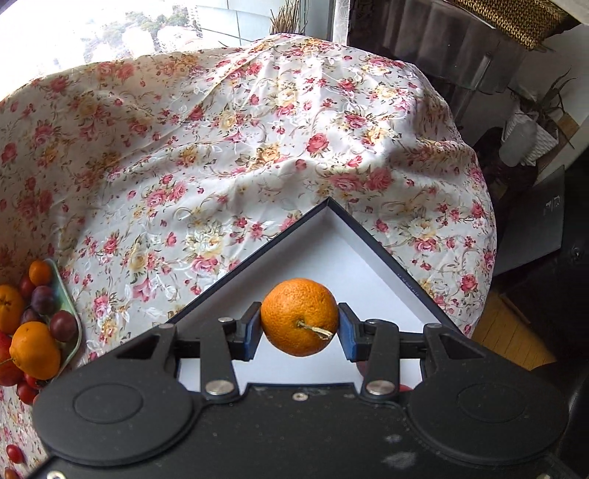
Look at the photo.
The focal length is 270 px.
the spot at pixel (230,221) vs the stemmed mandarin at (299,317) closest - the stemmed mandarin at (299,317)
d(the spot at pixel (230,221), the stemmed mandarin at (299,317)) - 18.0 centimeters
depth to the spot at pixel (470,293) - 25.1 centimeters
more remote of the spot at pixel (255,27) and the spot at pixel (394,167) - the spot at pixel (255,27)
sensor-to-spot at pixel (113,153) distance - 29.3 centimeters
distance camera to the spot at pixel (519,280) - 52.7 centimeters
